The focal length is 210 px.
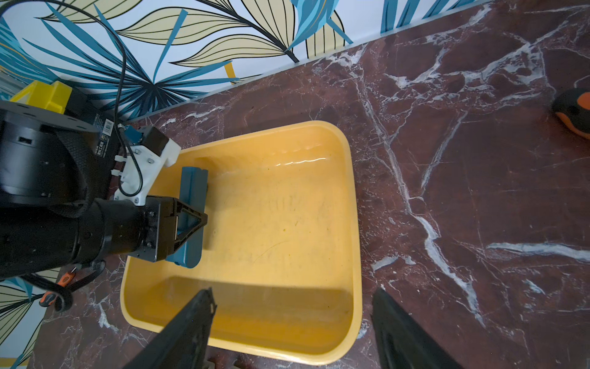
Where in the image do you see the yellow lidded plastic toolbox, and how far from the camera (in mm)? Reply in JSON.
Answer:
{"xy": [45, 95], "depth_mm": 449}

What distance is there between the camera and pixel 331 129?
10.18 inches

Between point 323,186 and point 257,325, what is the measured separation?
0.641 ft

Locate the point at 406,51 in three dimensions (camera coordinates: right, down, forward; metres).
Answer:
(0.188, -0.193, 0.331)

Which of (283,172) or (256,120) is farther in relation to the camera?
(256,120)

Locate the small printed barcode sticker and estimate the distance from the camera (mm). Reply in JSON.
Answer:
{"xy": [104, 135], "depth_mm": 547}

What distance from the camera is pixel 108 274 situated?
44.3 centimetres

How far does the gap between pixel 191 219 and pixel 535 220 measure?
0.41 meters

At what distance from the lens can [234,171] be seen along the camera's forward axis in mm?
382

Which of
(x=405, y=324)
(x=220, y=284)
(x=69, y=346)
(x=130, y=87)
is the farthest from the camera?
(x=130, y=87)

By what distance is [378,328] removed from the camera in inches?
3.47

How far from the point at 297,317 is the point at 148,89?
1.940 ft

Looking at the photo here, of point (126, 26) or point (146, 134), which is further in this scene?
point (126, 26)

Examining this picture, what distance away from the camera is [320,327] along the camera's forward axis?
24.8 centimetres

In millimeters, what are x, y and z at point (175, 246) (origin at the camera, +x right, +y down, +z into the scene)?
(-145, 78, 264)

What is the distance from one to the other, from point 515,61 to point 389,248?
0.28m

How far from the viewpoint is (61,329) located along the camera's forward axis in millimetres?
445

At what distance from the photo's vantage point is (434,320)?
224mm

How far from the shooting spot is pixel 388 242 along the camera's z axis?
10.33 inches
